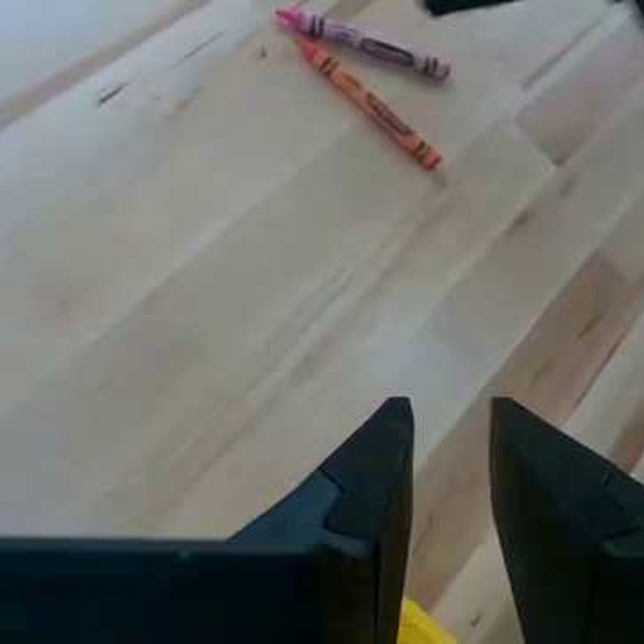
The orange-red crayon at 324,63 lies roughly 9.3 in from the fingertips.
